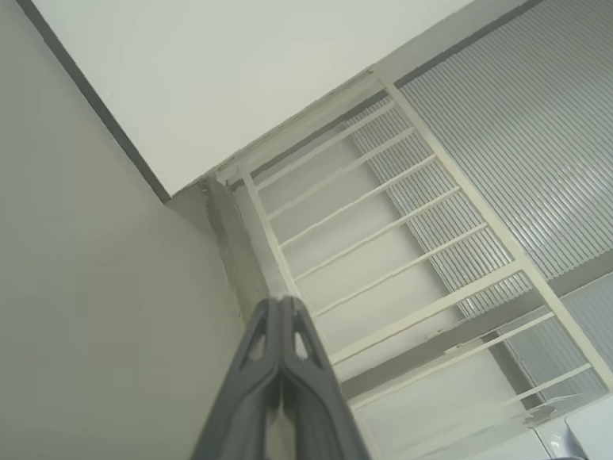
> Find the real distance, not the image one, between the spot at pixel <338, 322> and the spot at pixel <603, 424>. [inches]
The distance is about 34.5 inches.
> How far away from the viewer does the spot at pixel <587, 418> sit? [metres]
Around 0.435 metres.
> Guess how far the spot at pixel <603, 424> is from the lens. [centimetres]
Estimated at 42.8 centimetres.
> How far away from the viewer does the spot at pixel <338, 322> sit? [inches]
Estimated at 50.0 inches.
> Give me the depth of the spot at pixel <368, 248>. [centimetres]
Somewhere near 131.4 centimetres.
